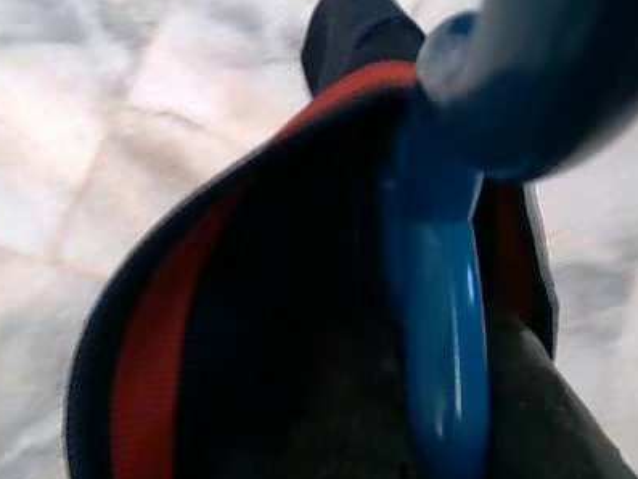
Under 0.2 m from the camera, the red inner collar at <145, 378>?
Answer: yes
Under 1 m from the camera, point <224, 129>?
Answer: yes
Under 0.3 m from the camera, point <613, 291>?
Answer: no
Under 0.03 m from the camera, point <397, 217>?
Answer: no
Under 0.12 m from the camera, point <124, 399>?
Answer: yes
